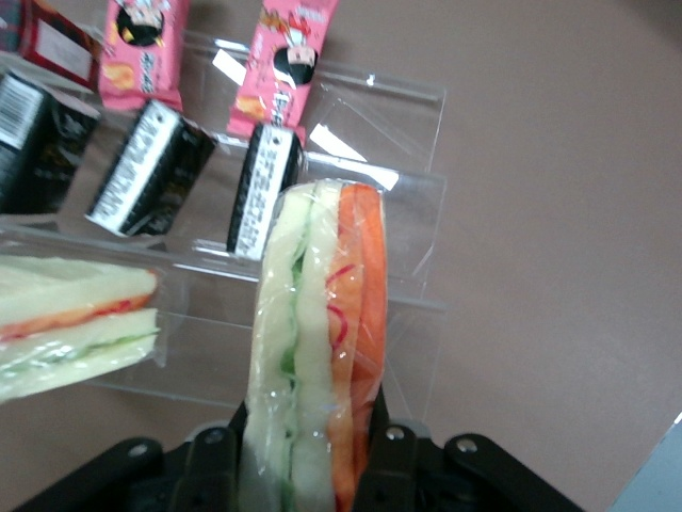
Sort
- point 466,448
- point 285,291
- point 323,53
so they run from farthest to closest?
point 323,53, point 285,291, point 466,448

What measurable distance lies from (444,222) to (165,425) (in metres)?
0.32

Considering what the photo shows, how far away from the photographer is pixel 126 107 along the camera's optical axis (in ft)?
1.00

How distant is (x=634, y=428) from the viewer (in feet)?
1.33

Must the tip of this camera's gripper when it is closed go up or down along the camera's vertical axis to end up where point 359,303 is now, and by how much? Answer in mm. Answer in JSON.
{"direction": "up", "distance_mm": 38}

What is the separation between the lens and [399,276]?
379 mm

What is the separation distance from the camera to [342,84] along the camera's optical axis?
365 mm

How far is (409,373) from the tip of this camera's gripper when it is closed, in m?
0.25

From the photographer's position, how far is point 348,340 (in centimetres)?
13.2

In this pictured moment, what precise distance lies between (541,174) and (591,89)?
0.302 feet

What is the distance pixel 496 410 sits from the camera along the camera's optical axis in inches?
15.54

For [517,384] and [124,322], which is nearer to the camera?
[124,322]

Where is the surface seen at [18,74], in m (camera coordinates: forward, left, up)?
(0.216, 0.173, 0.097)

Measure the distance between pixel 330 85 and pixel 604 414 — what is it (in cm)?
41.1

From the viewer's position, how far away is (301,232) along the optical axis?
0.14 metres

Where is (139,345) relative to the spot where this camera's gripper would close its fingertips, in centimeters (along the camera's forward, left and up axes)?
(5.7, 9.8, 0.7)

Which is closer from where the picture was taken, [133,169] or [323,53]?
[133,169]

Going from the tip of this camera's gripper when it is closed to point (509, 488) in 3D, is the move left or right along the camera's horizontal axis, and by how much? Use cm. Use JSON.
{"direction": "right", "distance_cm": 4.4}

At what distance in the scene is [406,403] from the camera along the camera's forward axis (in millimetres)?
389

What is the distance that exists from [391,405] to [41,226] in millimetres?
316

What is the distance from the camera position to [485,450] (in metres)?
0.10

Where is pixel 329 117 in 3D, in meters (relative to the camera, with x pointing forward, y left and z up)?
(0.366, 0.014, 0.124)

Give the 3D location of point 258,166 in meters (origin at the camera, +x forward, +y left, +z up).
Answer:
(0.225, 0.048, 0.049)

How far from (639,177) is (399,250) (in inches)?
9.54

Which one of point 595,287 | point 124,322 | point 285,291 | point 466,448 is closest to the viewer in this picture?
point 466,448

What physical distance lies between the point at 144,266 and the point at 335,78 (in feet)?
0.79

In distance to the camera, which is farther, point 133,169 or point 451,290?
point 451,290
